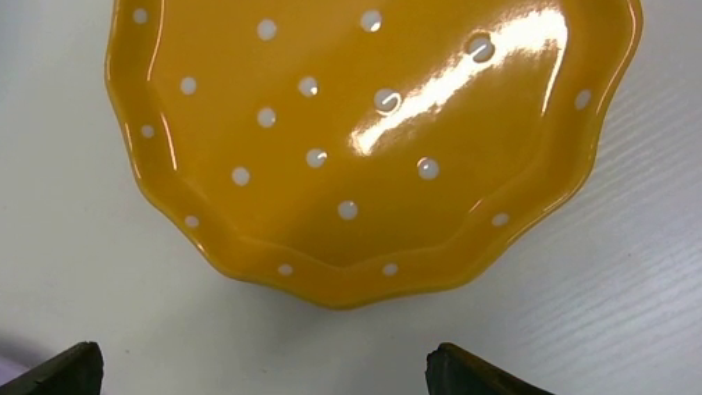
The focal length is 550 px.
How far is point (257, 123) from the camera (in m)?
0.23
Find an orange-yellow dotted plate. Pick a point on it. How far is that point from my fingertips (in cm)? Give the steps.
Where the fingertips would meet: at (262, 353), depth ≈ 14.9 cm
Orange-yellow dotted plate: at (353, 110), depth ≈ 21.8 cm
Ahead = object depth - fingertip depth = 21.8 - 14.9 = 6.9 cm
Right of the fingertips ≈ 3.5 cm
Down from the fingertips ≈ -8.7 cm
Distance = √(ahead² + right² + down²) = √(6.9² + 3.5² + (-8.7)²) = 11.6 cm
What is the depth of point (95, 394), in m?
0.14
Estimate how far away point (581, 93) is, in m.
0.18
